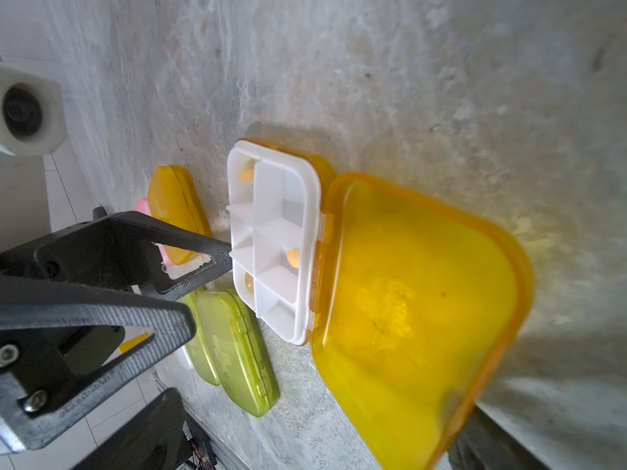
What is the depth value of the surface at (455, 193)? Round it.
Answer: 9 cm
The surface at (606, 253) and the surface at (513, 116): distance? Round it.
Answer: 4 cm
Depth to the surface at (598, 267), please. Round it.
Answer: 7 cm
